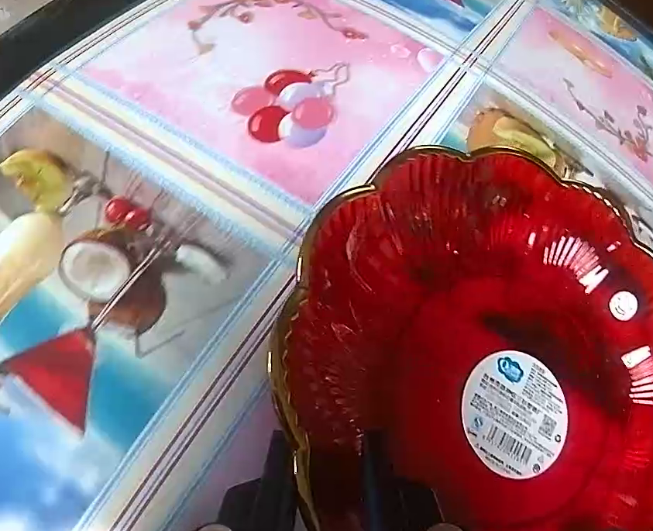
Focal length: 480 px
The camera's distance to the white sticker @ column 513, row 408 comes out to 13.9 cm.
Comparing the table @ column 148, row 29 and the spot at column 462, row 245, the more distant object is the table @ column 148, row 29.
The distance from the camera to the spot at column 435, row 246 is 14.9 cm.
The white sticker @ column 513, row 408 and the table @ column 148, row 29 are 21.7 cm apart.
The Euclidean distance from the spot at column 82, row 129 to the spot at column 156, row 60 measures 4.7 cm.
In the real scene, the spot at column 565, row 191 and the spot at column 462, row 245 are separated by 4.5 cm, point to point.
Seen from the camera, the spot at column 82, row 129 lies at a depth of 16.0 cm.
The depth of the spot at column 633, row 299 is 14.8 cm.
